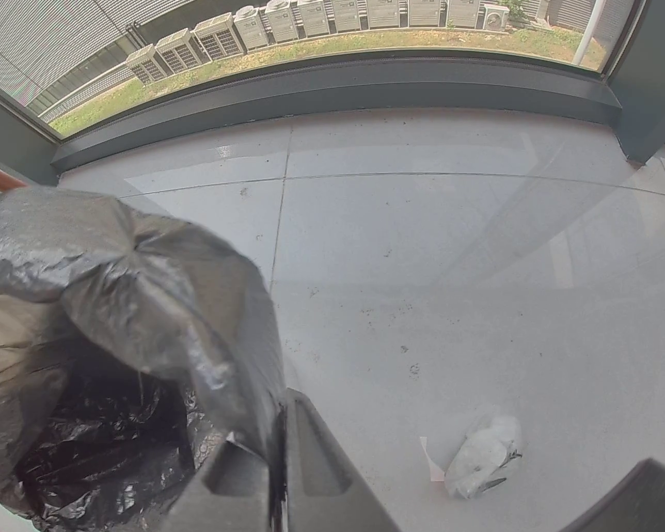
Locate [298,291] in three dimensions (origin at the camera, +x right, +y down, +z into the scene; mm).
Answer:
(-46, 35, 366)

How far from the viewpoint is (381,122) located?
1.394 ft

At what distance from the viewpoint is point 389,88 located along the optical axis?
1.264 ft

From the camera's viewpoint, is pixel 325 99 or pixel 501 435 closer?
pixel 501 435

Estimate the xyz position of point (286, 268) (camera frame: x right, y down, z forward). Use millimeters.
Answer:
(-65, 3, 377)

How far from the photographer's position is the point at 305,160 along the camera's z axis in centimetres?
42.2

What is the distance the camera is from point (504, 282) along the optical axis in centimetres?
33.6

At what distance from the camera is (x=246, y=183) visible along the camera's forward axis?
1.397 feet

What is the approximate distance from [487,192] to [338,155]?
23.4 centimetres

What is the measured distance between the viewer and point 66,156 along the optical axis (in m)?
0.487

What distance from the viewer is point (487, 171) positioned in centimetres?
37.9

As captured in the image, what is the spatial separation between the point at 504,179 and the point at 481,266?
0.147 meters

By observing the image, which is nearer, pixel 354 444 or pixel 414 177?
pixel 354 444

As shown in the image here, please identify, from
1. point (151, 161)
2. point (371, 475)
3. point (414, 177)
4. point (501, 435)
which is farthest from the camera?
point (151, 161)

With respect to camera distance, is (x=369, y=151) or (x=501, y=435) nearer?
(x=501, y=435)

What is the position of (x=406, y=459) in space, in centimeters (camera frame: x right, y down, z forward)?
(10.0, 23.7, 29.2)

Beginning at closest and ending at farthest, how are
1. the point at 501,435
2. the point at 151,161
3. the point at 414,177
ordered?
the point at 501,435 < the point at 414,177 < the point at 151,161

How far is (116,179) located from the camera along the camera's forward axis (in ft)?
1.598

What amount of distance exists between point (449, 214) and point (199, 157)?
45.7 centimetres

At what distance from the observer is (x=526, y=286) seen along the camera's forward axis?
1.083 ft

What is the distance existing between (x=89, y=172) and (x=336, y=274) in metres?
0.726

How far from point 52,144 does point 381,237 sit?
0.978 meters

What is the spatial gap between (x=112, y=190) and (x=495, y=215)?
76.3cm
